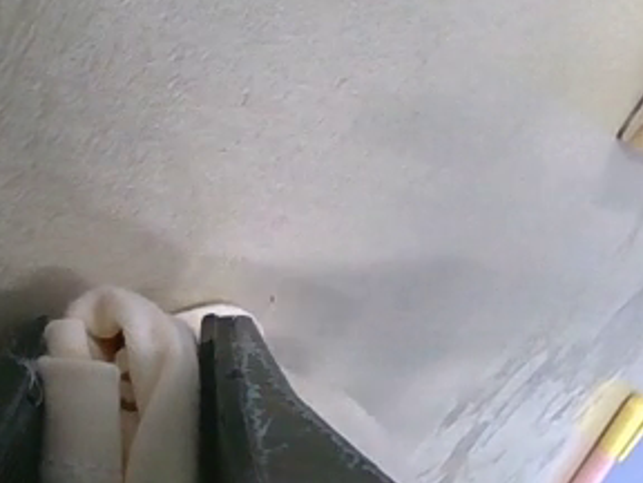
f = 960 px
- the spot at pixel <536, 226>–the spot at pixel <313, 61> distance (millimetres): 158
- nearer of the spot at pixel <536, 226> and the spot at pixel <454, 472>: spot at pixel <536, 226>
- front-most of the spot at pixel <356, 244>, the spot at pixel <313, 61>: spot at pixel <313, 61>
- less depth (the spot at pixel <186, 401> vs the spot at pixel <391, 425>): spot at pixel <186, 401>
